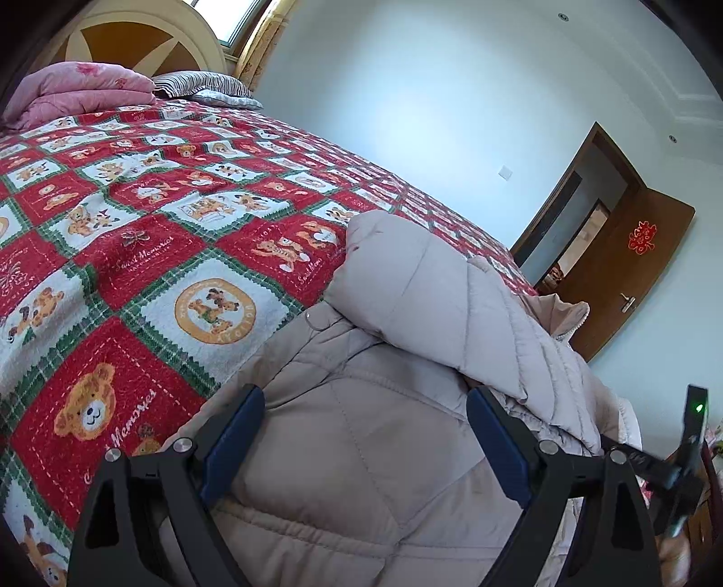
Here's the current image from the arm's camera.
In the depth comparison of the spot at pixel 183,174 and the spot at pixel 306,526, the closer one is the spot at pixel 306,526.
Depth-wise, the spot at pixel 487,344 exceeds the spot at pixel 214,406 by 2 in.
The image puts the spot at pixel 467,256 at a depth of 23 in.
